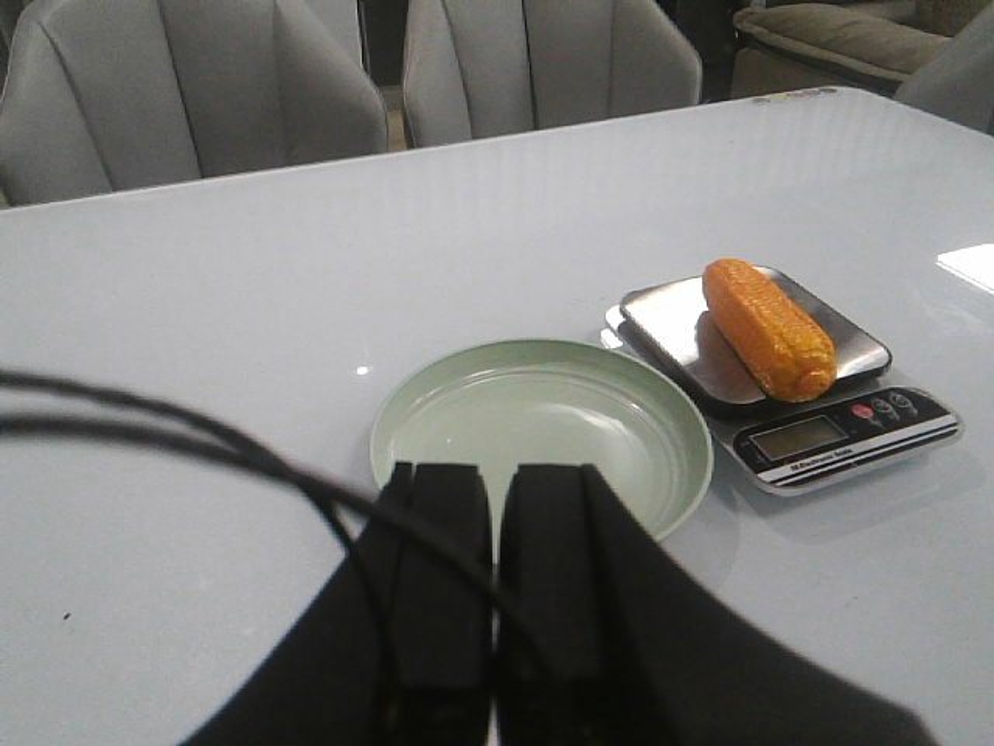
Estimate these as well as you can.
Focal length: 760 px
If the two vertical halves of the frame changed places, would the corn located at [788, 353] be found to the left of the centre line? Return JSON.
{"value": "yes"}
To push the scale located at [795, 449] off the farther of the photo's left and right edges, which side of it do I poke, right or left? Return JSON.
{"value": "right"}
